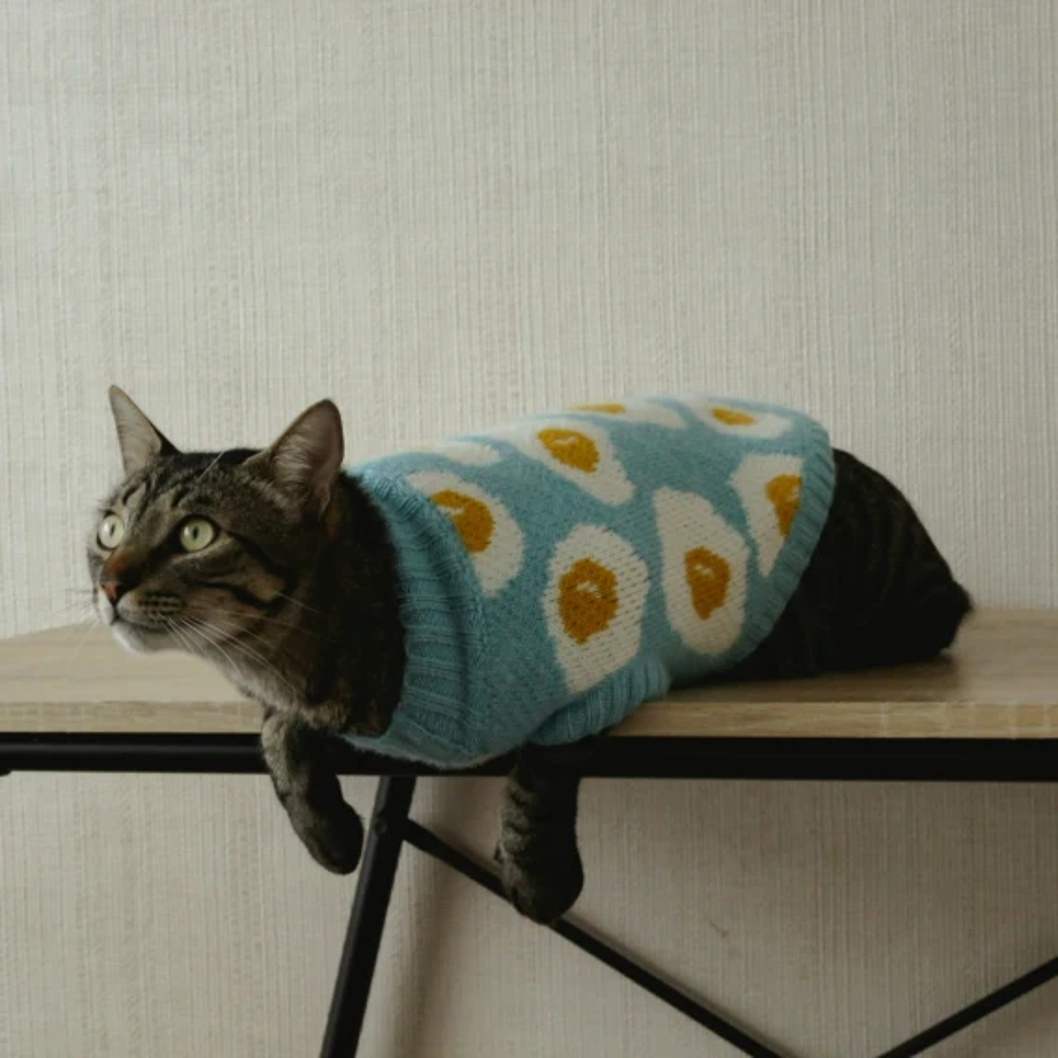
A straight line from the blue knit sweater located at (589, 565) to the cat located at (341, 619) would be 12 centimeters long.
The width of the cat located at (341, 619) is 19 centimeters.
Looking through the camera, the cat located at (341, 619) is about 100 centimeters away.
